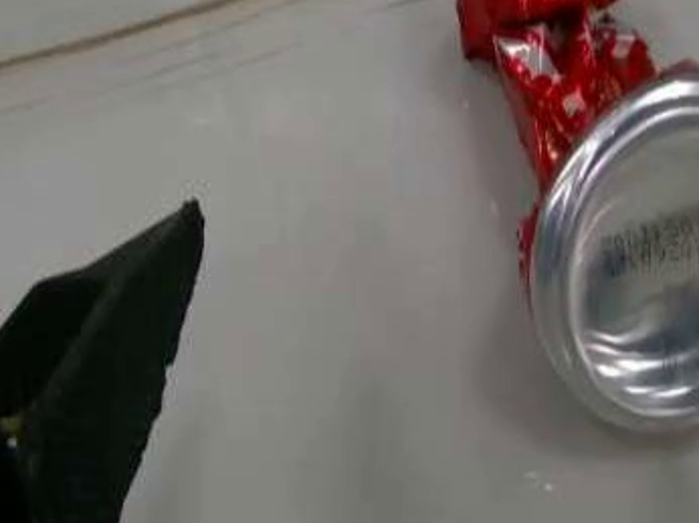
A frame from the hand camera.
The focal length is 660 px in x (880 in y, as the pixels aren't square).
Need depth of the spot at column 95, row 118 from the camera.
Options: 14.4 cm | 23.0 cm
23.0 cm
Please report the distance between the lens and the spot at column 578, row 67.
Options: 17.3 cm | 4.0 cm | 6.5 cm | 10.6 cm
17.3 cm
If you stretched a string from the spot at column 176, row 429 straight to the spot at column 53, row 150, how long would it be?
Options: 2.6 cm | 5.2 cm | 1.3 cm | 10.1 cm
10.1 cm
what's the real distance the spot at column 95, row 118 to the spot at column 514, row 235
Options: 21.8 cm | 14.6 cm
14.6 cm
Which has more distance from the camera: the spot at column 53, row 150 or the spot at column 176, row 429?
Options: the spot at column 53, row 150 | the spot at column 176, row 429
the spot at column 53, row 150
